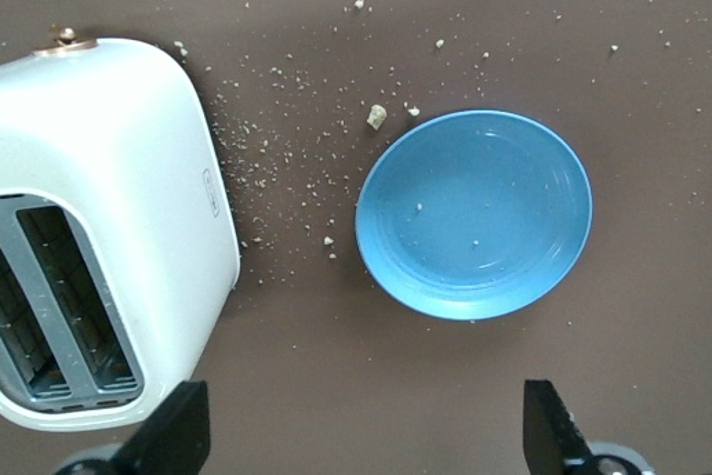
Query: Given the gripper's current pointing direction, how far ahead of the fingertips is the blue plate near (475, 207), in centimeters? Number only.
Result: 30.0
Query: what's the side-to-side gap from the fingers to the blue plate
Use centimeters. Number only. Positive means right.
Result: +7.3
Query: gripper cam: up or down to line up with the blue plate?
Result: up
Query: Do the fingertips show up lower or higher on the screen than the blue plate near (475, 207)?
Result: lower
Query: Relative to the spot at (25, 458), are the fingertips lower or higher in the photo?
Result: higher
